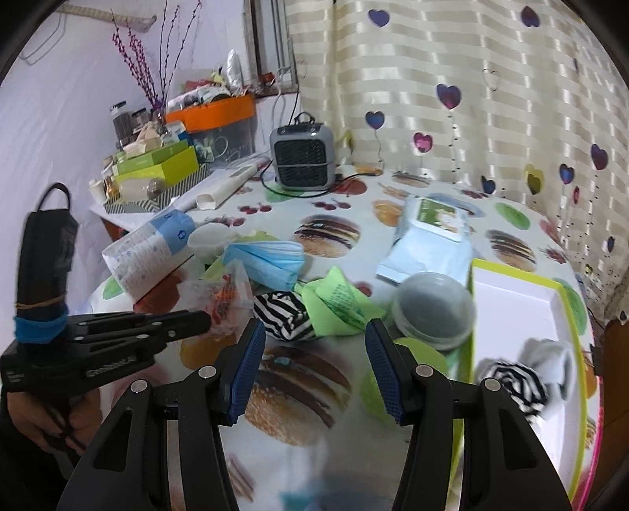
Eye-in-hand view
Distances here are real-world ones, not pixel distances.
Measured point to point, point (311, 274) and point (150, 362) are 203 mm apart.
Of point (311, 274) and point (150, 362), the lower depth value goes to point (150, 362).
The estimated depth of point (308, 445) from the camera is 145 mm.
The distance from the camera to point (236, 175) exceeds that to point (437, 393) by 467 mm.
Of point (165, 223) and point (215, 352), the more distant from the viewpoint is point (165, 223).
